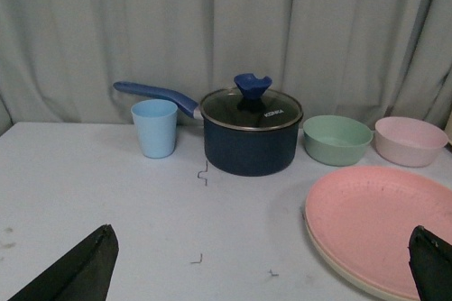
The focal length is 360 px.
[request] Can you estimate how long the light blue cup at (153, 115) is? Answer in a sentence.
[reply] Along its longest axis, the light blue cup at (153, 115) measures 10.2cm.
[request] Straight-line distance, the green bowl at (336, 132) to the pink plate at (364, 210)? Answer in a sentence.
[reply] The real-world distance between the green bowl at (336, 132) and the pink plate at (364, 210) is approximately 21.3cm.
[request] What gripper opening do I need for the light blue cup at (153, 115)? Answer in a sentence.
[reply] To grasp the light blue cup at (153, 115), the gripper must open about 6.3cm.
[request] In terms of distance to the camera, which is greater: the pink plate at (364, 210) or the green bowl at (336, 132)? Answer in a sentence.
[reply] As for the pink plate at (364, 210) and the green bowl at (336, 132), the farther away is the green bowl.
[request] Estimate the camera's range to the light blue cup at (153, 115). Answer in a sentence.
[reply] The light blue cup at (153, 115) appears at a camera distance of 62.9cm.
